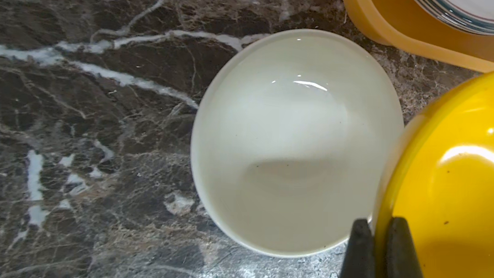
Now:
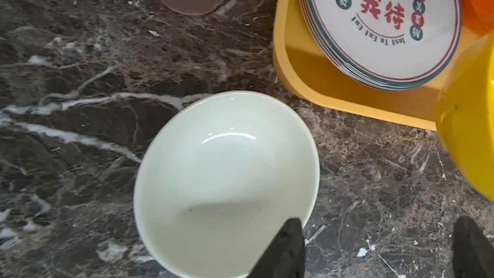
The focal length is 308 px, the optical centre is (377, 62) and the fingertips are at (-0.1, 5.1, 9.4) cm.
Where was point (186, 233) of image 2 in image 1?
[251, 195]
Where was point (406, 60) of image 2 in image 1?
out of view
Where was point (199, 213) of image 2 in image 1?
[265, 170]
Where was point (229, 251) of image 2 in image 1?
[299, 217]
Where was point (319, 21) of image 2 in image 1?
out of view
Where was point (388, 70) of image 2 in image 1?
[481, 9]
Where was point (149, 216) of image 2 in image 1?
[208, 174]
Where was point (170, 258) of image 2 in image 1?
[233, 224]
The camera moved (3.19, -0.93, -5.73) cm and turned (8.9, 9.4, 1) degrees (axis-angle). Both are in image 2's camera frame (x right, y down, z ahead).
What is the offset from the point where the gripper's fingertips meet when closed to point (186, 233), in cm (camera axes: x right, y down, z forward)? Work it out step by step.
In image 1: (251, 195)
Lens distortion: small
With the camera's turn undone = (251, 195) rotated by (-8.9, -9.4, -1) degrees = (175, 276)
Parallax in y = 276 - 233 = 43 px
Pixels from centre = 276 - 62 = 214 px
Depth = (focal length * move down - pixels from centre * move ahead) / parallax = (308 * (-0.93) - 214 * (-5.73)) / 43 = (-286.44 - (-1226.22)) / 43 = 939.78 / 43 = 21.9 cm
Right of the camera ~ -13.6 cm
Down from the camera ~ 11.4 cm
Offset = (right, down, depth) - fingertips = (-13.6, 11.4, 21.9) - (-0.1, 5.1, 9.4) = (-13.5, 6.3, 12.5) cm
Between the fingers? no
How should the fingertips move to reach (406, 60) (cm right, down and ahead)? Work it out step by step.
In image 1: out of view, so can't triangulate
Estimated depth ~ 34.0 cm
Right of the camera = (x - centre x) * depth / focal length = (406 - 377) * 34.0 / 308 = 3.2 cm
Down from the camera = (y - centre y) * depth / focal length = (60 - 62) * 34.0 / 308 = -0.2 cm
Offset = (right, down, depth) - fingertips = (3.2, -0.2, 34.0) - (-0.1, 5.1, 9.4) = (3.3, -5.3, 24.6) cm
Between the fingers? no
